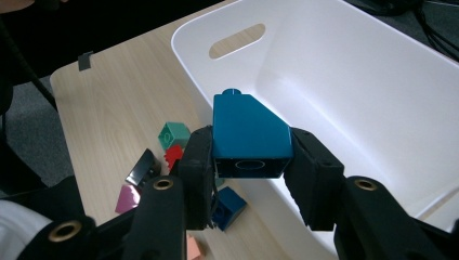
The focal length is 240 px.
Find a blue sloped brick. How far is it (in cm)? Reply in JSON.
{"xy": [249, 135], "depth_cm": 9.2}
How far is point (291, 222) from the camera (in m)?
0.154
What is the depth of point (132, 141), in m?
0.344
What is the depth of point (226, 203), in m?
0.256
